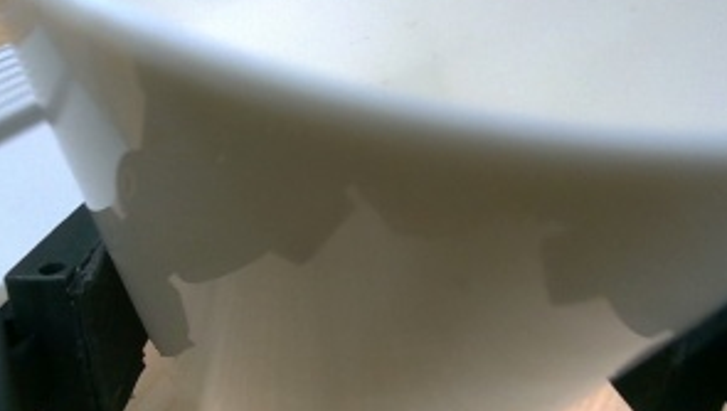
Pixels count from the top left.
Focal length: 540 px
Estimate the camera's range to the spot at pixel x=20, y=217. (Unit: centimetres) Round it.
about 21 cm

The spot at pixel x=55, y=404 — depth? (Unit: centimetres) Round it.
about 7 cm

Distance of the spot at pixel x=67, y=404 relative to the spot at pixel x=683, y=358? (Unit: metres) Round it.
about 0.09 m

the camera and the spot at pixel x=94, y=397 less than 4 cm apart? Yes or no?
no

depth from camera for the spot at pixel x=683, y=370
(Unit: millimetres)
about 80 mm

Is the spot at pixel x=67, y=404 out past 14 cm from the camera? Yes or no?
no

